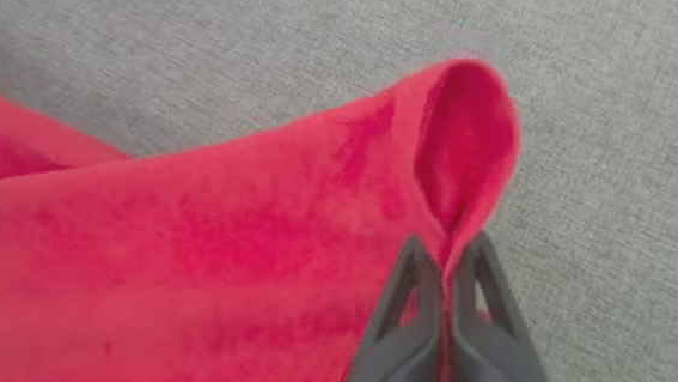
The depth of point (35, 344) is 161 millimetres.
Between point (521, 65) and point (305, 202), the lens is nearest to point (305, 202).
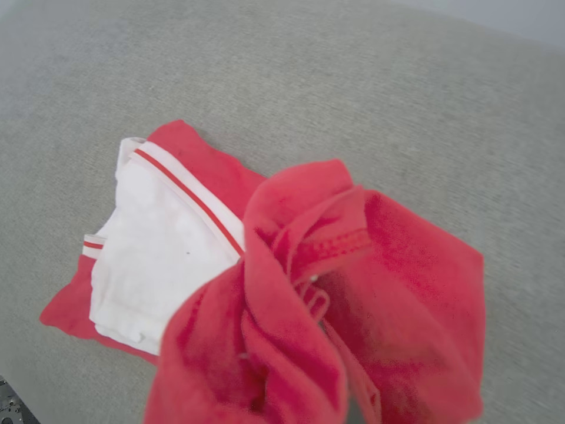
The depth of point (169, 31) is 299 millimetres.
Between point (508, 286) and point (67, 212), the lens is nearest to point (508, 286).
